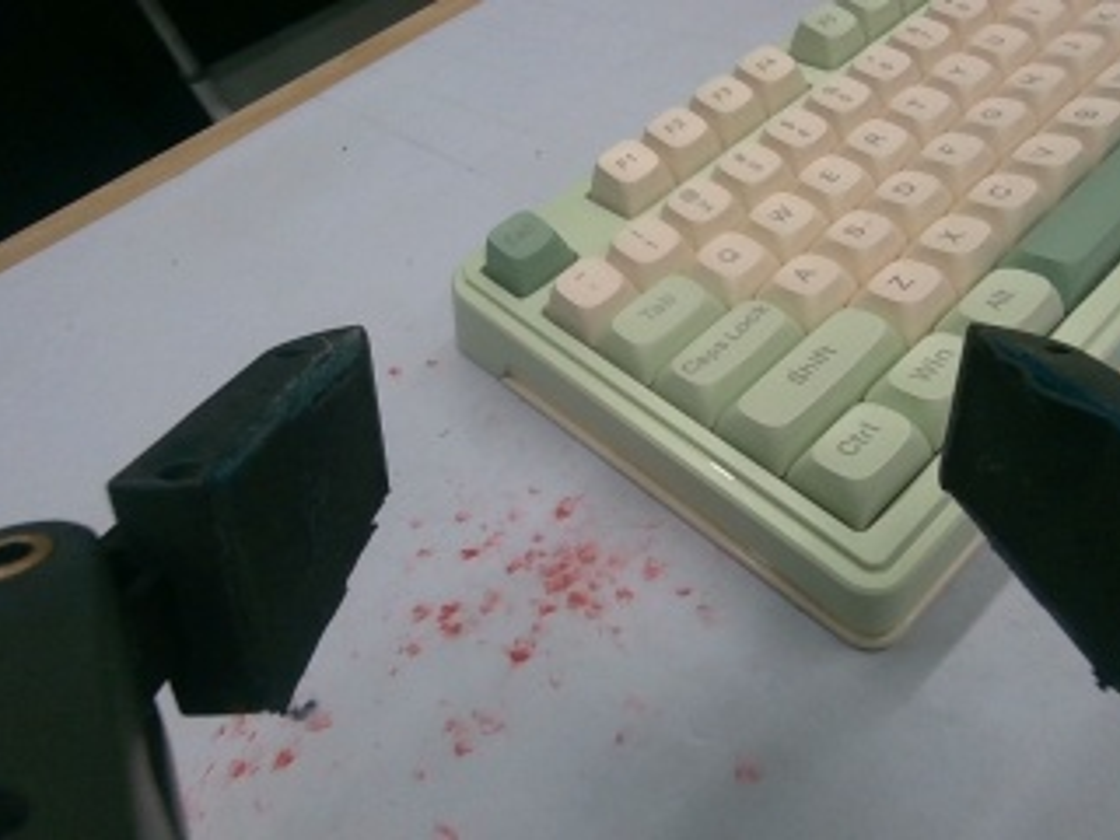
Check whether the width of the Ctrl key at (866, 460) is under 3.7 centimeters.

Yes.

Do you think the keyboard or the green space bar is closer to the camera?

The green space bar.

